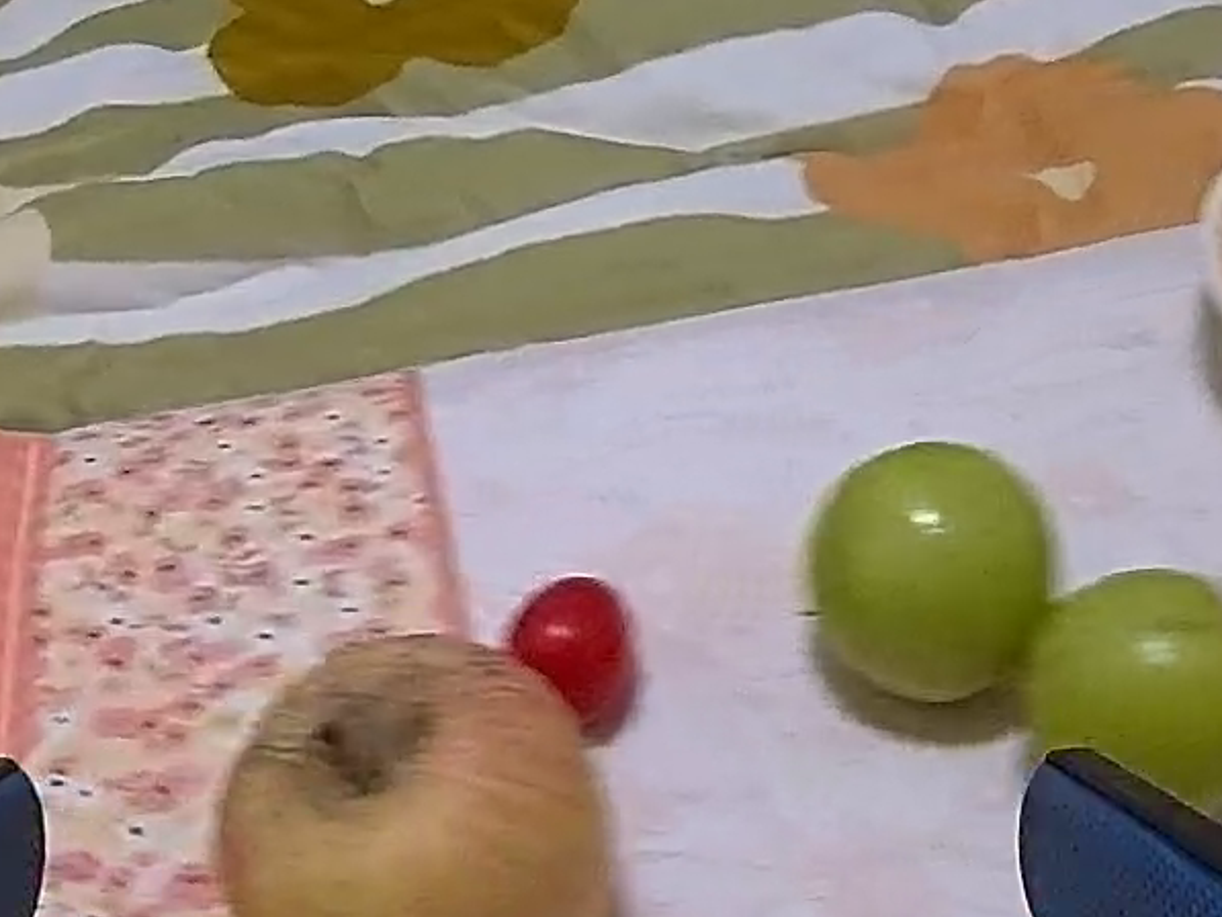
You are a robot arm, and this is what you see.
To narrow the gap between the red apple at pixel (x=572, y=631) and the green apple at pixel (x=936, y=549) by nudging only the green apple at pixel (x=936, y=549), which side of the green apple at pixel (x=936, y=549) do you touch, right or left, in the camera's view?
right

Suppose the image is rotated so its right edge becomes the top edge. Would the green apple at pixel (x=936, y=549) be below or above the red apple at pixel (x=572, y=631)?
above

